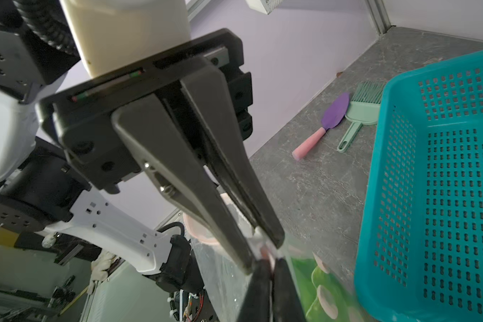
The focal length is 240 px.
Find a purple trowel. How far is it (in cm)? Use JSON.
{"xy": [334, 114], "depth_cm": 62.2}
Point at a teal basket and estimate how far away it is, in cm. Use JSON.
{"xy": [482, 270], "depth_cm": 29.4}
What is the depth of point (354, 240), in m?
0.414
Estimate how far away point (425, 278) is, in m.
0.325
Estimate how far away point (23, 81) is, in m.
0.174
